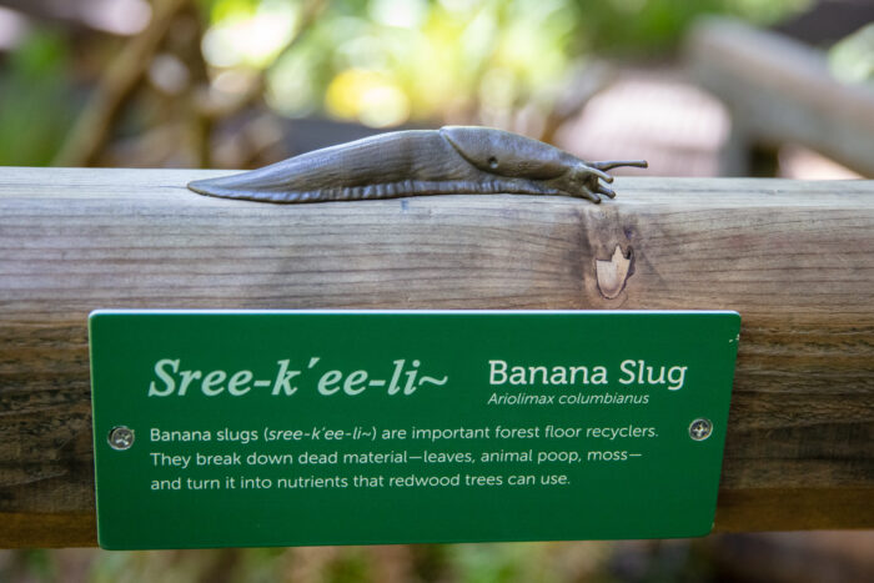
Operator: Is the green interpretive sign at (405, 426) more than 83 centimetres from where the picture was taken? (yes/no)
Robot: No
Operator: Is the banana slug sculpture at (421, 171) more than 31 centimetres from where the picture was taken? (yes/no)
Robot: Yes
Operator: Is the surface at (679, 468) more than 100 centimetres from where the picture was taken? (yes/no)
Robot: No
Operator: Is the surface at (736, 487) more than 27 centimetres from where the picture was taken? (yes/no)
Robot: Yes
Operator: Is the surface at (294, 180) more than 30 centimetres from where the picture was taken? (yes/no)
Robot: Yes
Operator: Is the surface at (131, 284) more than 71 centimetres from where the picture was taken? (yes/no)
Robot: No
